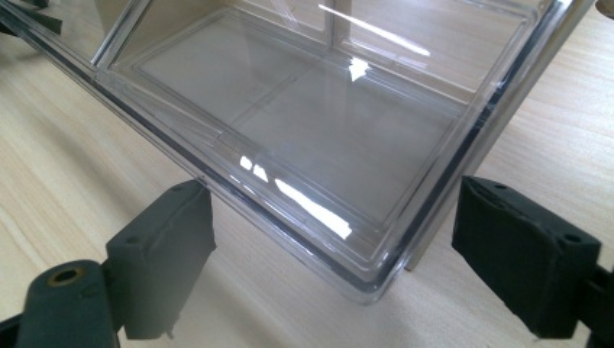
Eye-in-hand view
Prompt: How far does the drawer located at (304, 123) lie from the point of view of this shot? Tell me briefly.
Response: Somewhere near 21.0 centimetres.

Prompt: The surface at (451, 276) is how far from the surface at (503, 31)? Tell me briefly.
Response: Looks like 22.6 centimetres.

